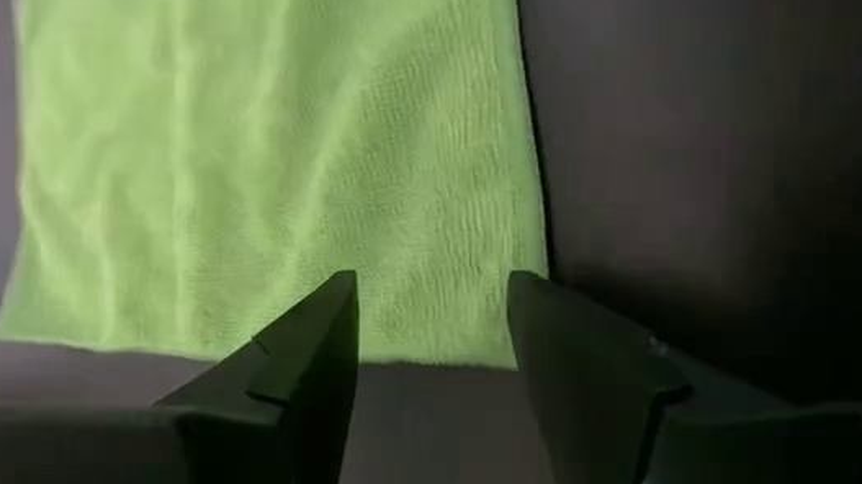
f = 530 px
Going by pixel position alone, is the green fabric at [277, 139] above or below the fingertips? above
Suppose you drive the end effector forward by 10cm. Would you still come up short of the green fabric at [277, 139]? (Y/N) N
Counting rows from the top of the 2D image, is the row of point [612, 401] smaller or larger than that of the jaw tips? larger
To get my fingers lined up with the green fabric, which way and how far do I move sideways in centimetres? left by 4.3
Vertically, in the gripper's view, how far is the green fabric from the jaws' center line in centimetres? up by 2.1
